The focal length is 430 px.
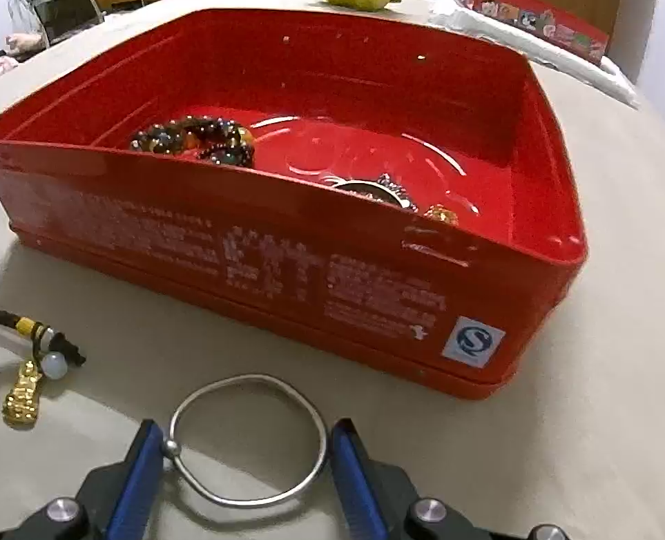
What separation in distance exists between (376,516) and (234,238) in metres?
0.088

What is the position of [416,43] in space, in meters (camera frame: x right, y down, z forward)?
(0.066, -0.160, 0.267)

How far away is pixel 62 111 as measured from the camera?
19.2 cm

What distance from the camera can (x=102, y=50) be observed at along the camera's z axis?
440 mm

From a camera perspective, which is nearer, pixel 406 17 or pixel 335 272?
pixel 335 272

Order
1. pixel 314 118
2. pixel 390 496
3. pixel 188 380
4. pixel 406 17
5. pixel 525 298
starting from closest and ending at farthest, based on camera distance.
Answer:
pixel 390 496 < pixel 525 298 < pixel 188 380 < pixel 314 118 < pixel 406 17

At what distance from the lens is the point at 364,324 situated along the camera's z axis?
134 mm

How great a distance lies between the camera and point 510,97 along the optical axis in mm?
258

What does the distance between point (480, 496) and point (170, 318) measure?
12.9 centimetres

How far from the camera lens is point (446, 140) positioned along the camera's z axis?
272 mm

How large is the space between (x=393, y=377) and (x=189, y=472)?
0.076 metres

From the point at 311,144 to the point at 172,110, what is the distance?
0.114m

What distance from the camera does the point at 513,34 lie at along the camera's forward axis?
52.6 cm

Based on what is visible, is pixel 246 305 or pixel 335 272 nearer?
pixel 335 272

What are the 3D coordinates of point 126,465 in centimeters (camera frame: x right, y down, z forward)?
(-4.7, 4.5, 8.2)

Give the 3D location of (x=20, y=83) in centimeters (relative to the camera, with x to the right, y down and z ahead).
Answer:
(-36.0, -24.9, 38.0)

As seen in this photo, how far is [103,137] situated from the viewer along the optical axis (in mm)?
232

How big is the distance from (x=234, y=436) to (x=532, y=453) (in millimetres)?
104

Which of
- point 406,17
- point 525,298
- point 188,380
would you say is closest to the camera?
point 525,298

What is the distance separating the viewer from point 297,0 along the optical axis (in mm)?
640

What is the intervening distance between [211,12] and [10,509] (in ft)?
1.139

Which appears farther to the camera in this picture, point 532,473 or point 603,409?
point 603,409

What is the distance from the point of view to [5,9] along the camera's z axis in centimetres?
180.3
